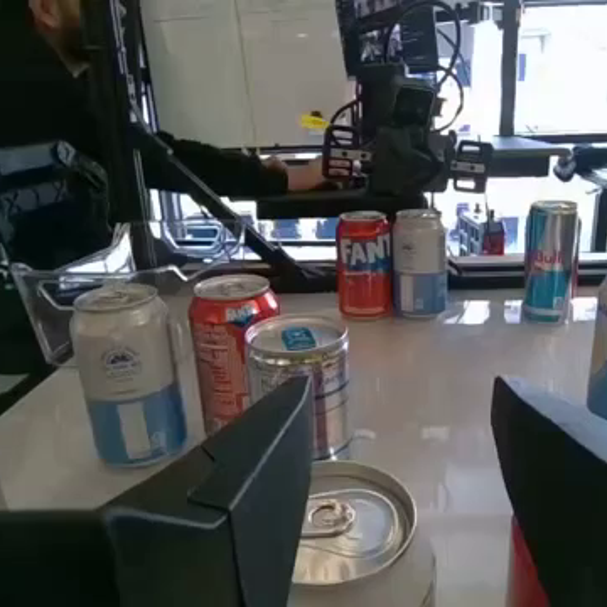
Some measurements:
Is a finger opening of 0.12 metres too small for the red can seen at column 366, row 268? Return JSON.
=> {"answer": false}
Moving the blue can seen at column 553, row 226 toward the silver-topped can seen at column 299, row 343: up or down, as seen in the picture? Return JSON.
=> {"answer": "down"}
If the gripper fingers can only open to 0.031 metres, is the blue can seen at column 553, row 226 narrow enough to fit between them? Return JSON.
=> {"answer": false}
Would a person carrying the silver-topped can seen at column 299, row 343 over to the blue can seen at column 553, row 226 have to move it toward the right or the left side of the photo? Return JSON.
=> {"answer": "right"}
